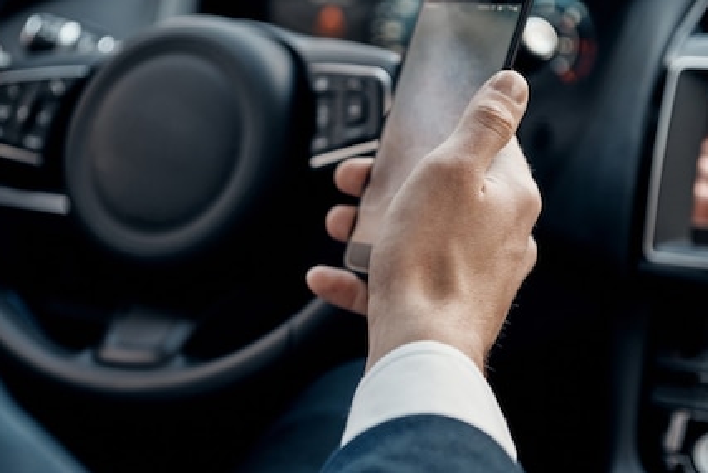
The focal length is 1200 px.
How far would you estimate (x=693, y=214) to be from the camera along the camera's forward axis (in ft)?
3.45

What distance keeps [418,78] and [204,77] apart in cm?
25

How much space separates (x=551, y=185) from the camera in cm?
120

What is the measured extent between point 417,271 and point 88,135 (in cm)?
50

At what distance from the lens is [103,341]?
1.00m

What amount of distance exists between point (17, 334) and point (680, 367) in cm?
58

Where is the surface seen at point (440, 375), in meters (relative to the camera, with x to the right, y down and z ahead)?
(0.04, 0.06, 0.56)

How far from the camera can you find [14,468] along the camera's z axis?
1.32 ft

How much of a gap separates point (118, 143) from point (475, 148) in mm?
477

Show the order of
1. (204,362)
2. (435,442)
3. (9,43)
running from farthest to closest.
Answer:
(9,43), (204,362), (435,442)

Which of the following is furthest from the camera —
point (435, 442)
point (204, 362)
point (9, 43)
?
point (9, 43)

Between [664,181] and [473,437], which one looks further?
[664,181]

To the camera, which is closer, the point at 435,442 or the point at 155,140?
the point at 435,442

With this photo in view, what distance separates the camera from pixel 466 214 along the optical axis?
0.61 metres

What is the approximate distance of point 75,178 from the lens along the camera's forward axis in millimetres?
1022

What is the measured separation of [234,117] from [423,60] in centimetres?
22

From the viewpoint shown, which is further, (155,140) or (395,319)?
(155,140)

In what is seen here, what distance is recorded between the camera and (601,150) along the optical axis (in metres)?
1.13

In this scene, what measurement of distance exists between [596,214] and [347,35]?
465mm

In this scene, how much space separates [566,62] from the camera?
123cm

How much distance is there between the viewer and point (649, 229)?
3.48ft

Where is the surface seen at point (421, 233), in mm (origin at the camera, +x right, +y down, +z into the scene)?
(34, -2, 610)

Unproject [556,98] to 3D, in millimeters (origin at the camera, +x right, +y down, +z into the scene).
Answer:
(205, -140, 1224)
